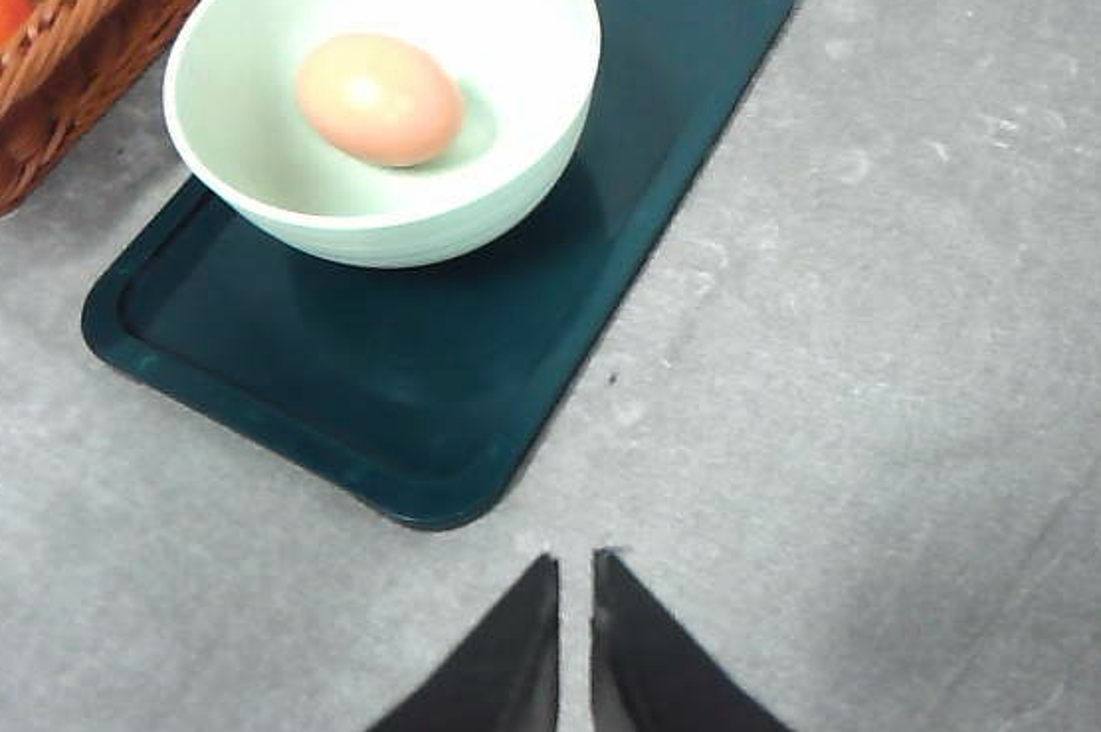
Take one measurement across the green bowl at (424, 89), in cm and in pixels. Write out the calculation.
Actual size ≈ 12.4 cm
Opposite edges: (181, 32), (580, 127)
Apparent size = √((580 - 181)² + (127 - 32)²) = 410 px
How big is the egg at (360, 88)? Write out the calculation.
Actual size ≈ 5.4 cm
Opposite edges: (303, 60), (456, 136)
Apparent size = √((456 - 303)² + (136 - 60)²) = 171 px
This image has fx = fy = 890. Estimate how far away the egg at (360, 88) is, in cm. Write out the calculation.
Distance = focal length · actual size / apparent size = 890 · 5.4 / 171 = 28.1 cm
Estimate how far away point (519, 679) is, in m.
0.09
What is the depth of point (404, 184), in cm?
31.7
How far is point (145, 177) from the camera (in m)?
0.34
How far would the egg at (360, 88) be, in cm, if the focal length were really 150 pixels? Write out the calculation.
Distance = focal length · actual size / apparent size = 150 · 5.4 / 171 = 4.7 cm
